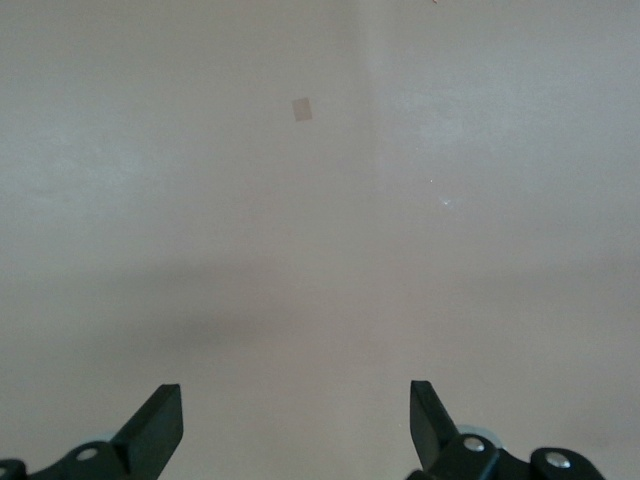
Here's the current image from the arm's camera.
Question: Tell me if pixel x=123, y=194 is beyond 100 cm from the camera.
Answer: No.

Question: Determine the distance from pixel x=214, y=129 to pixel x=231, y=284. Use a full sentence.
Answer: The estimated distance from pixel x=231, y=284 to pixel x=214, y=129 is 22.5 cm.

Question: please estimate depth for pixel x=481, y=79
Use a full sentence.
Answer: From the viewpoint of this photo, pixel x=481, y=79 is 53.9 cm away.

Question: Distance, pixel x=294, y=335 to pixel x=80, y=352? Use a full sentence.
Answer: Measured point to point, pixel x=294, y=335 and pixel x=80, y=352 are 33.1 cm apart.

